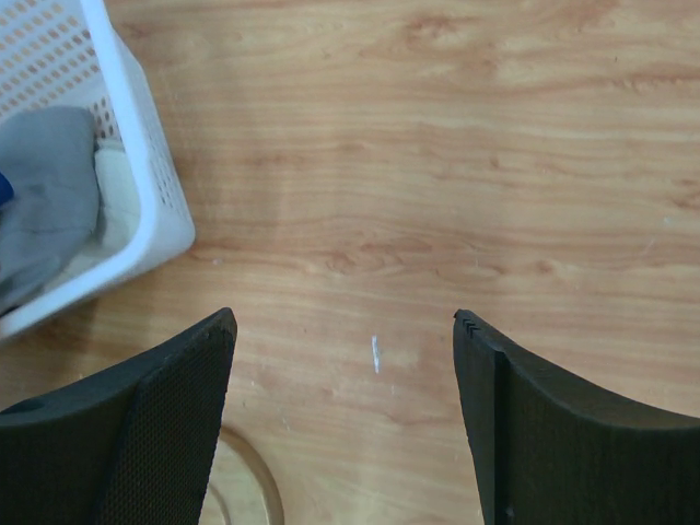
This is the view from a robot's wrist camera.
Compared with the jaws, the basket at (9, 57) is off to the left.
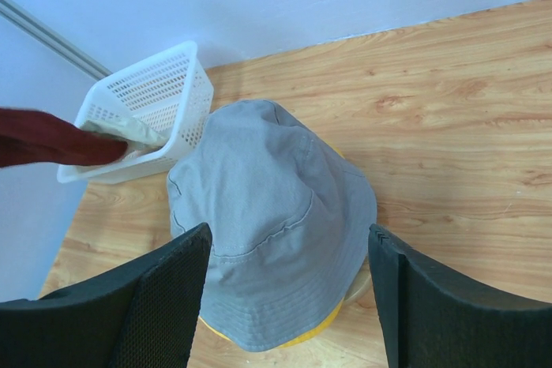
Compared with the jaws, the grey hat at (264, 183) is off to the left.
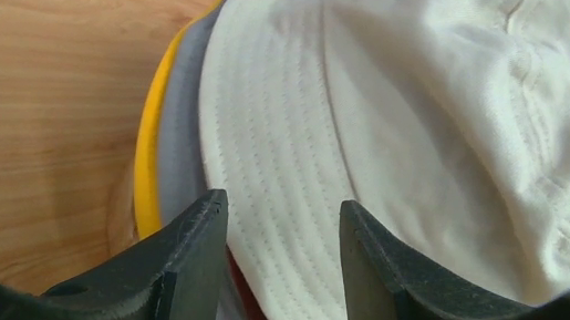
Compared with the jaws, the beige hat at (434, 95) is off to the right.
